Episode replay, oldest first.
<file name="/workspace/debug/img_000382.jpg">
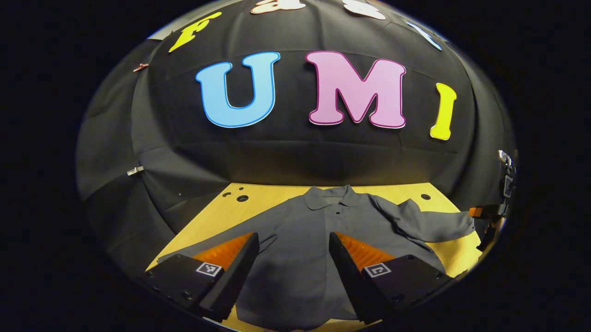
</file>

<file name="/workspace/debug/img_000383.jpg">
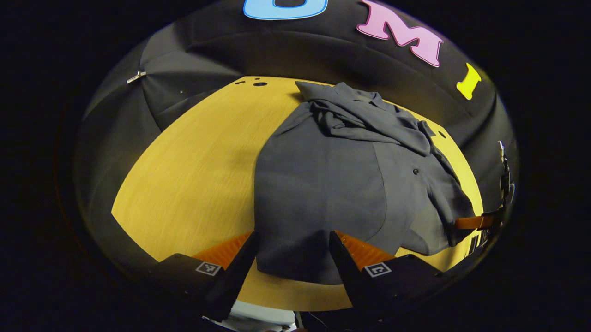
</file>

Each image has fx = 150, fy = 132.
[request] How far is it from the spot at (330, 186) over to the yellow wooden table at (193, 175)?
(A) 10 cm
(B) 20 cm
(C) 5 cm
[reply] B
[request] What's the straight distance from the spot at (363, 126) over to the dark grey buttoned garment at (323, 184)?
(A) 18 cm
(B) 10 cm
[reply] A
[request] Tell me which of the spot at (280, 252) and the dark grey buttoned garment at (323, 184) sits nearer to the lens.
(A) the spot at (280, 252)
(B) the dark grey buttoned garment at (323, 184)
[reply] A
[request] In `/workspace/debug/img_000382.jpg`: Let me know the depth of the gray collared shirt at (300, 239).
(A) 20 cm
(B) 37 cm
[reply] B
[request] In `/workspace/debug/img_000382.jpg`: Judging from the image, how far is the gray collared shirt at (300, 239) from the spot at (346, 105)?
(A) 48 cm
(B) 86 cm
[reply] A
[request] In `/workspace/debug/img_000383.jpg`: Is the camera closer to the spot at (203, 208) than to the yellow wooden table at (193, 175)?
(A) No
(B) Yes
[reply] B
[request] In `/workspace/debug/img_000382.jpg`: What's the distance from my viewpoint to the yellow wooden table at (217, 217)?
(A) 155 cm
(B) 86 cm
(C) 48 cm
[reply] C
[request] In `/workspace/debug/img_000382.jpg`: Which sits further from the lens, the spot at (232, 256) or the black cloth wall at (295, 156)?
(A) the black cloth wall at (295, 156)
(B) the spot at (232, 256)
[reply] A
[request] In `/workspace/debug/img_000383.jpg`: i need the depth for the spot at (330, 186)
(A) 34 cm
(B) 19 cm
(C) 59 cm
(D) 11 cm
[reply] B
